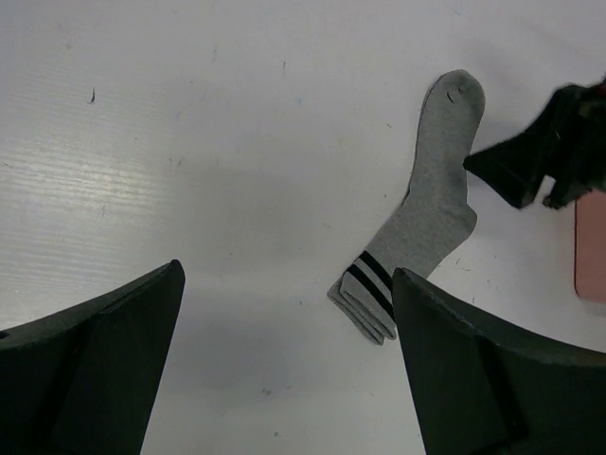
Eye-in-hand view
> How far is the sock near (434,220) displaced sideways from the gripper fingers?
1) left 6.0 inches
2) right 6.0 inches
2)
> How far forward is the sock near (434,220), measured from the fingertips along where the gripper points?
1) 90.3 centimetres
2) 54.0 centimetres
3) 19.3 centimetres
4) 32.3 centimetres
3)
